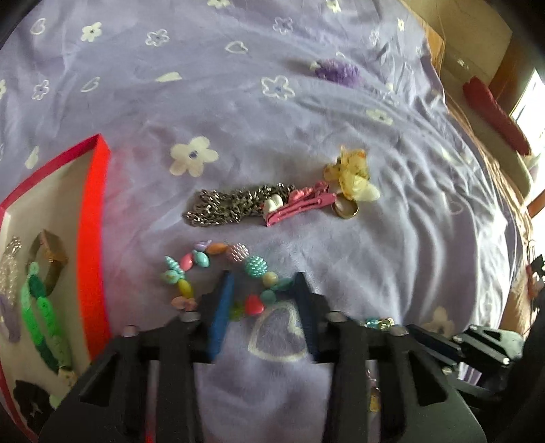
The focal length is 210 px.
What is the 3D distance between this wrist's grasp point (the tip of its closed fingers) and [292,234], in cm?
3.7

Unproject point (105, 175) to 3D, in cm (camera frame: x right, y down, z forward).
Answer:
(-13.9, -4.3, 14.5)

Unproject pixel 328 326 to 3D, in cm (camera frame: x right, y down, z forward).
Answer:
(2.7, 4.2, 7.6)

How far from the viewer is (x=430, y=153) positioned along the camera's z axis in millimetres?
210

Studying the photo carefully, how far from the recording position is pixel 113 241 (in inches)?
4.89

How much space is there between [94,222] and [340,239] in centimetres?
17.9

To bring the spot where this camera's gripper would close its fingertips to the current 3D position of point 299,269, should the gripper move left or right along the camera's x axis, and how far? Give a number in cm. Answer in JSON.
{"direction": "right", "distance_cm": 2.4}

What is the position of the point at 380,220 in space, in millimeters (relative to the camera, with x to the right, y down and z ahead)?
(99, -3, 156)

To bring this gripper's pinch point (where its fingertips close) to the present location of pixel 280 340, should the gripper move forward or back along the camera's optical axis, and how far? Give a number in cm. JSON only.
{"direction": "back", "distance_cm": 2.4}

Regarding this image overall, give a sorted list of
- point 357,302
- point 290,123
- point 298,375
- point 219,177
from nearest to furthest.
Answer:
point 298,375
point 357,302
point 219,177
point 290,123

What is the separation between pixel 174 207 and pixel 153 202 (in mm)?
19

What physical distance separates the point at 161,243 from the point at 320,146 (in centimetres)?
15.6

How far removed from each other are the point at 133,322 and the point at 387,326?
6.45 inches

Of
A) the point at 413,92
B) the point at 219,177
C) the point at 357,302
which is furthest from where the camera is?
the point at 413,92

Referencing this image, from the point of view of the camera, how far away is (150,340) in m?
0.065

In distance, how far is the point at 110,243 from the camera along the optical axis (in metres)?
0.123

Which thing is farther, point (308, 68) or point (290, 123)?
point (308, 68)

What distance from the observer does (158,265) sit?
121 millimetres

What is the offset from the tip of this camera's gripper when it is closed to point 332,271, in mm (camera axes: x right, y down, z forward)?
(47, -3, 3)

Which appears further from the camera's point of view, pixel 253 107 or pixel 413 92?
pixel 413 92

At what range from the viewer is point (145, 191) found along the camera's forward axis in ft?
0.477

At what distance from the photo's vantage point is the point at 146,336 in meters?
0.067

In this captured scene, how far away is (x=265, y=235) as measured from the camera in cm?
14.0

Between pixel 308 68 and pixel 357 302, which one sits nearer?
pixel 357 302

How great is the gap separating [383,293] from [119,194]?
0.216 m

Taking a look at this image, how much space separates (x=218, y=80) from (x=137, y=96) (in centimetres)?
10.3

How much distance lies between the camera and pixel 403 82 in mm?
367
